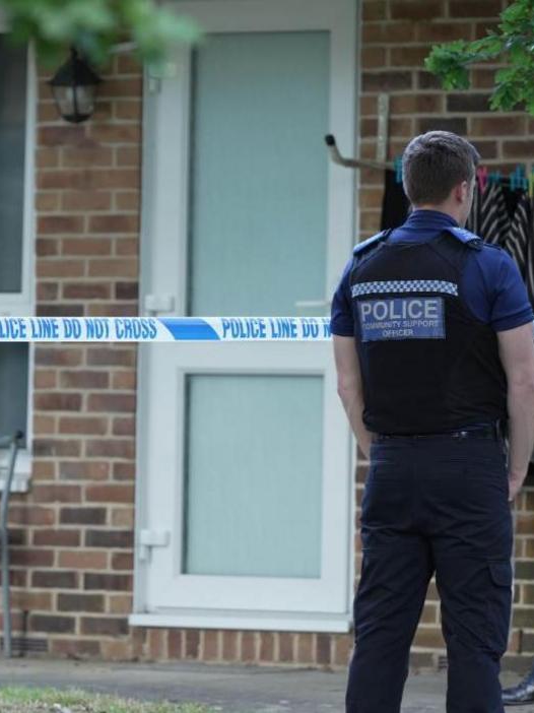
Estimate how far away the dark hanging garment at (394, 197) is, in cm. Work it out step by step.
Edges: (392, 170), (388, 229)
Physical size ≈ 23.9 cm
Apparent size = √((392 − 388)² + (229 − 170)²) = 59 px
Focal length ≈ 3850 px
Distance from the camera = focal length × physical size ÷ apparent size = 3850 × 23.9 ÷ 59 = 1559.6 cm
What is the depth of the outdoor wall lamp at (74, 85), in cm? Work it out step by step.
Edges: (93, 65), (59, 115)
Physical size ≈ 25.4 cm
Apparent size = √((93 − 59)² + (115 − 65)²) = 60 px
Distance from the camera = focal length × physical size ÷ apparent size = 3850 × 25.4 ÷ 60 = 1629.8 cm
